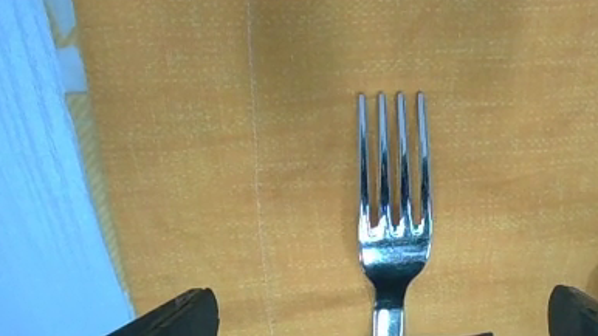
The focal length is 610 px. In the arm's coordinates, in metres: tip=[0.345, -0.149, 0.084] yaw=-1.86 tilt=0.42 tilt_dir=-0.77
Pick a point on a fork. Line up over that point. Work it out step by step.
Fork: pixel (394, 243)
Where the gripper would land: (343, 194)
Gap right in the image ≈ 0.016 m
Gap up in the image ≈ -0.018 m
Image right, in the arm's axes = (cos(yaw), sin(yaw)) = (cos(-1.86), sin(-1.86)) = (-0.285, -0.958)
Image up, in the arm's axes = (-sin(yaw), cos(yaw)) = (0.958, -0.285)
Move = gap right × image right + gap up × image up = 0.016 × (-0.285, -0.958) + (-0.018) × (0.958, -0.285) = (-0.022, -0.010) m
Target = tip + move = (0.345, -0.149) + (-0.022, -0.010) = (0.323, -0.159) m
Length of the move = √((-0.022)² + (-0.010)²) = 0.024 m
Lined up to begin with (within 0.02 m)? 0.024 ≥ 0.02, so no
